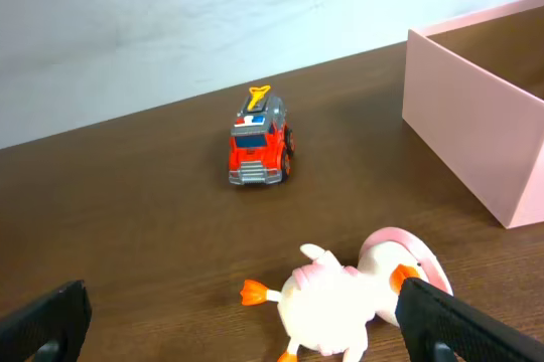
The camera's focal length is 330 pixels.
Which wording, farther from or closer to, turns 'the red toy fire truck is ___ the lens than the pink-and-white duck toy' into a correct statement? farther from
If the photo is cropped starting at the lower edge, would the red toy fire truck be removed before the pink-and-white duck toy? no
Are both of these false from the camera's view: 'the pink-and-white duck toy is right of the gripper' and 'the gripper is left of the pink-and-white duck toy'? no
